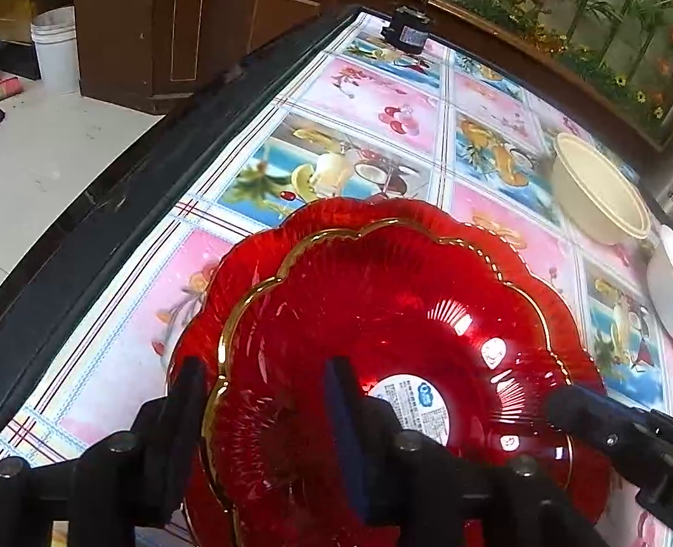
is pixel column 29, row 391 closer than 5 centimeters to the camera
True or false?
false
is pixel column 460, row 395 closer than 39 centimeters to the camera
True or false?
true
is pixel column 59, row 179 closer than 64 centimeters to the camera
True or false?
false
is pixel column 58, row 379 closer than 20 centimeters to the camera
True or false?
true
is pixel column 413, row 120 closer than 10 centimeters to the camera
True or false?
false
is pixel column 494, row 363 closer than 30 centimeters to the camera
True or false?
true
